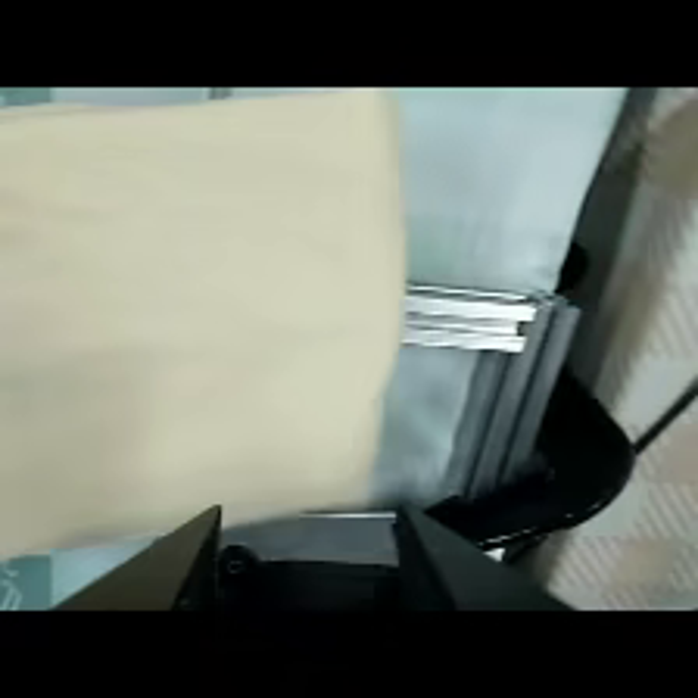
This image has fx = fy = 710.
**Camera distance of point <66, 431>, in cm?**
33.6 centimeters

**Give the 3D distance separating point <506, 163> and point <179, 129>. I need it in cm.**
14.9 centimeters

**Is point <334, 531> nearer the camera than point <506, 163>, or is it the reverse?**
Point <506, 163>

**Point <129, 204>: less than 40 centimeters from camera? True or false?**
True

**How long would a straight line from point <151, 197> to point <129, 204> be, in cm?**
1.0 centimeters

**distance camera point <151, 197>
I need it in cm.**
30.3 centimeters

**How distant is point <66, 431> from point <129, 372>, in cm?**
4.2 centimeters

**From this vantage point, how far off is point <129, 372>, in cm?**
32.9 centimeters

